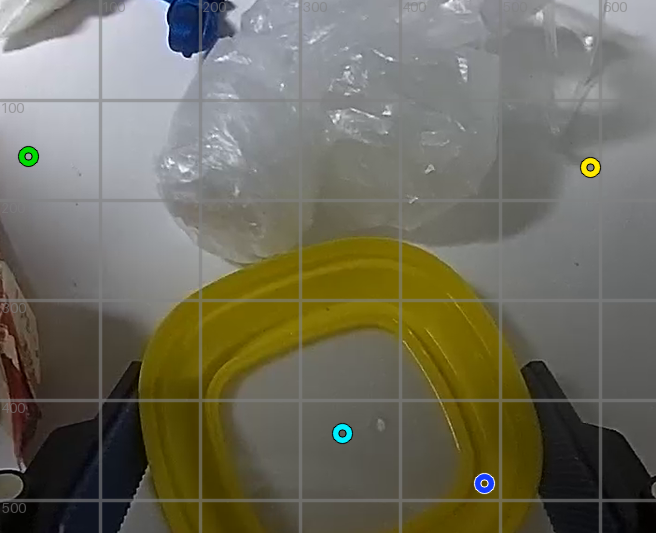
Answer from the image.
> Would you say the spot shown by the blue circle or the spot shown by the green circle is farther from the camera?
The spot shown by the green circle
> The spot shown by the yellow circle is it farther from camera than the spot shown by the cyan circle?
Yep
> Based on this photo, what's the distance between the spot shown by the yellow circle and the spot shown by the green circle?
6.7 inches
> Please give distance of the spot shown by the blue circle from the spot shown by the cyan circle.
1.2 inches
